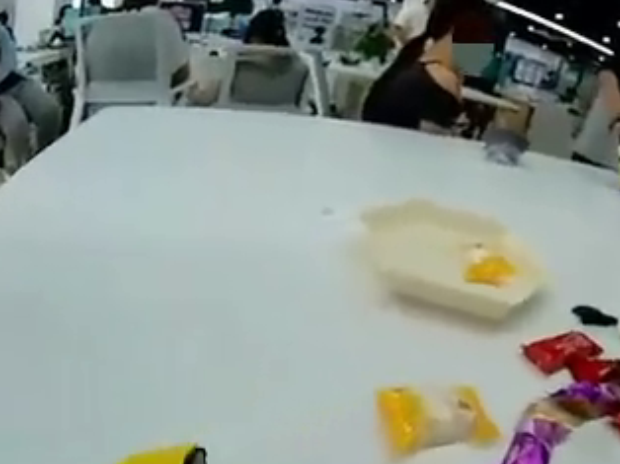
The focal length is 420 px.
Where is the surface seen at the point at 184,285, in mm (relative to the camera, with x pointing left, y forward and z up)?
(112, 355, -44)

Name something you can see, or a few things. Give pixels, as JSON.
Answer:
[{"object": "tray", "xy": [429, 265]}]

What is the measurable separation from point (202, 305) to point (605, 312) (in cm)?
41.3

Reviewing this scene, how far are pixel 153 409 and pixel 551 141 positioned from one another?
500.3 cm

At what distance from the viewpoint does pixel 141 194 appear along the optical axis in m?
0.512

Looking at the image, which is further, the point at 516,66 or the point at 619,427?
the point at 516,66

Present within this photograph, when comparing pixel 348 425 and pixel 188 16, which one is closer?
pixel 348 425

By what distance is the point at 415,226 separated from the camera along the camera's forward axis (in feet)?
1.621

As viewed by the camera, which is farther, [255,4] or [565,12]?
[255,4]

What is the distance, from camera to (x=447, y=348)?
0.310 metres

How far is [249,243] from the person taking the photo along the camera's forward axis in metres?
0.430

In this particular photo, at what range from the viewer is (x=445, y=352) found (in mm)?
306

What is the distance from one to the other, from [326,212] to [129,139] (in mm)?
445

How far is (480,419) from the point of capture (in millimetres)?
235

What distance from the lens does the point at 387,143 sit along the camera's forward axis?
2.972ft

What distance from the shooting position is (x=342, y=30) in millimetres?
5674

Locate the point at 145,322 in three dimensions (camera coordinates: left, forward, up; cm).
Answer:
(13.3, 30.5, -6.6)

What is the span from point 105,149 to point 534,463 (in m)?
0.738
